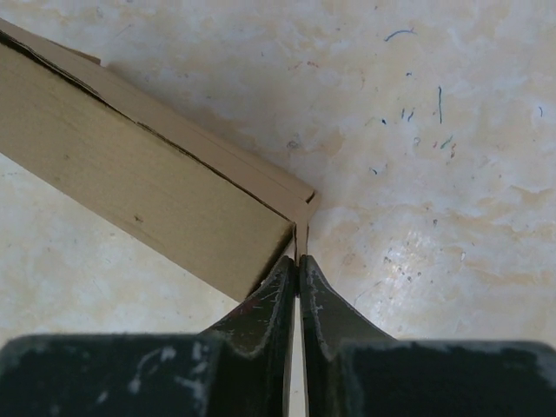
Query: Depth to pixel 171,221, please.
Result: Looks like 17.6 cm.
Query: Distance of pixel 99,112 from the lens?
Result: Estimated at 17.4 cm.
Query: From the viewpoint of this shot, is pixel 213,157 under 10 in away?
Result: yes
